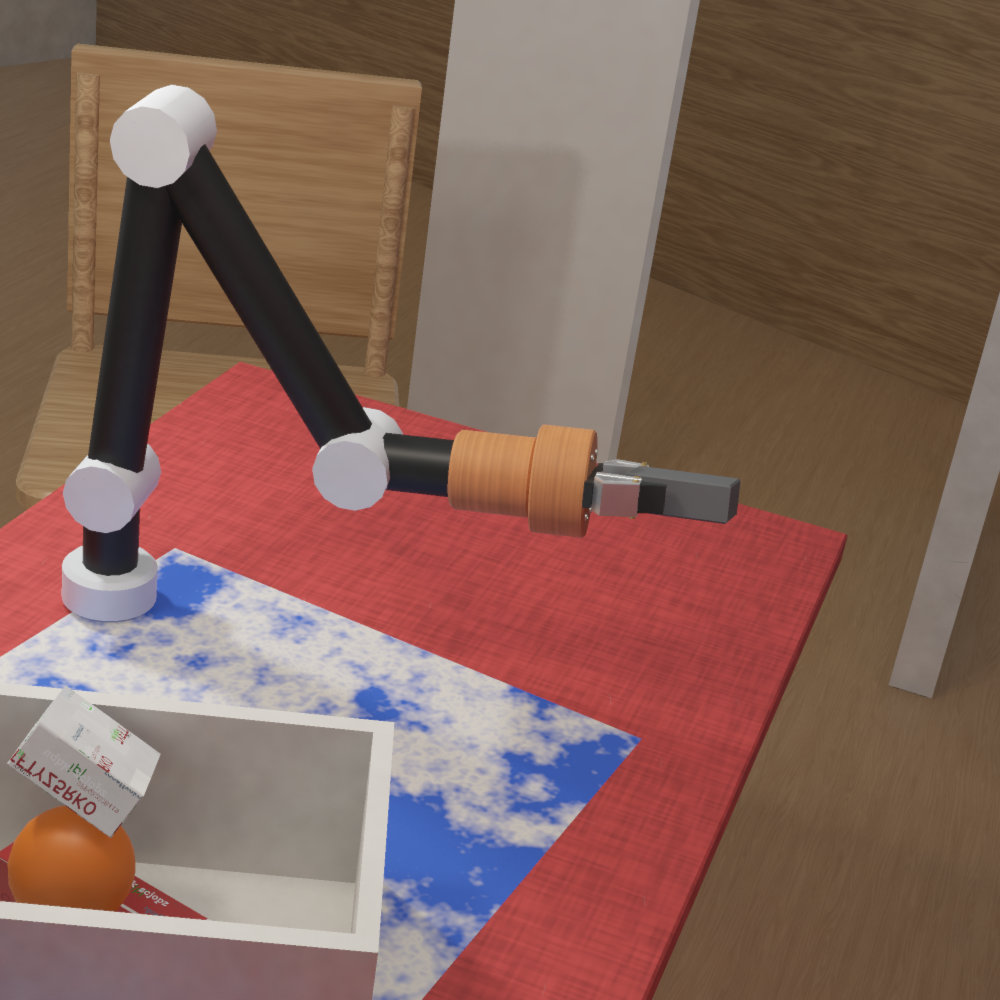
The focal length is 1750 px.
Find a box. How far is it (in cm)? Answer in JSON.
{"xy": [86, 761], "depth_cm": 94.3}
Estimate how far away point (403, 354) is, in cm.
353.9
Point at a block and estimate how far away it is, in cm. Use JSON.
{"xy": [694, 494], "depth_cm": 121.2}
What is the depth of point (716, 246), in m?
3.984
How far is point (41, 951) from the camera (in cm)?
88.2
